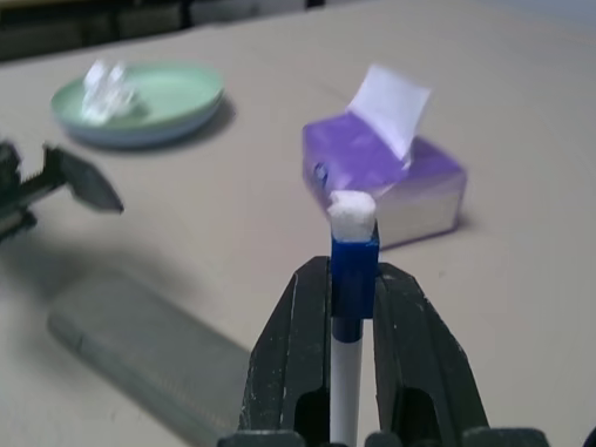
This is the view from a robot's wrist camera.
Q1. The surface at (422, 216) is how far from the camera? I need it in meters. Return JSON.
A1. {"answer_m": 0.369}

Q2. The surface at (408, 339) — depth? I need it in meters. Return JSON.
A2. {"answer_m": 0.091}

Q3. What is the Euclidean distance between the surface at (146, 148) and the surface at (386, 171)? I need it in meters. Return JSON.
A3. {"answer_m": 0.273}

